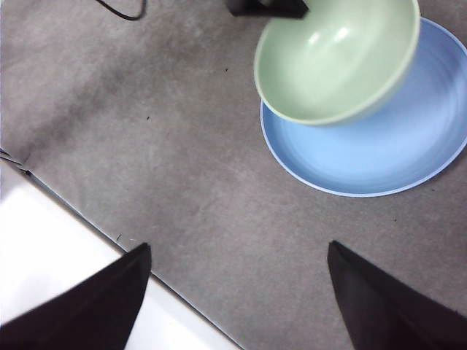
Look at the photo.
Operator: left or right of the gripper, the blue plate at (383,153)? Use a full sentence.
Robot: To grasp the blue plate at (383,153), the jaws have to slide right.
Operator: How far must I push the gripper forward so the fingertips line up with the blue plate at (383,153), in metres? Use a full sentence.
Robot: The forward offset of the blue plate at (383,153) from the gripper's fingertips along the tool axis is 0.204 metres.
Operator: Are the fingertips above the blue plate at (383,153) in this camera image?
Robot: No.
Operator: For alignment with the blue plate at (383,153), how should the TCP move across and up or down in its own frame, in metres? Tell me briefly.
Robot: Move the gripper 0.140 metres right and 0.026 metres down.
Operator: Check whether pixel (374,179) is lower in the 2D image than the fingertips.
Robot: No.
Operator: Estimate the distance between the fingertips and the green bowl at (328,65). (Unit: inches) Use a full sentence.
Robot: The straight-line distance between the gripper tips and the green bowl at (328,65) is 10.2 inches.
